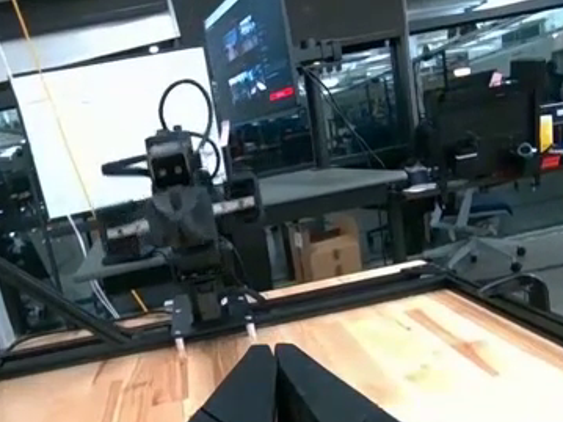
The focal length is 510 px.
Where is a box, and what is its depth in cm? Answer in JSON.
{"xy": [325, 251], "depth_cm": 339.3}
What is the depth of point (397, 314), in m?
0.71
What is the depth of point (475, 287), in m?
0.71
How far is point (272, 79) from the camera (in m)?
1.17
